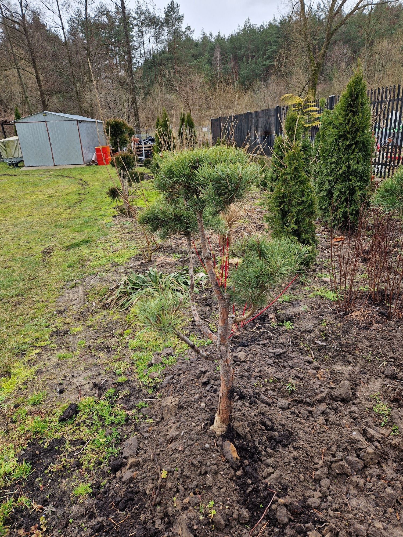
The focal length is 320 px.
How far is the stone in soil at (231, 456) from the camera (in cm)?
166.5
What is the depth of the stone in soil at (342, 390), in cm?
199.6
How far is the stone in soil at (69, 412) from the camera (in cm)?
216.8
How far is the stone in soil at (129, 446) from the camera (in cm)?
184.8
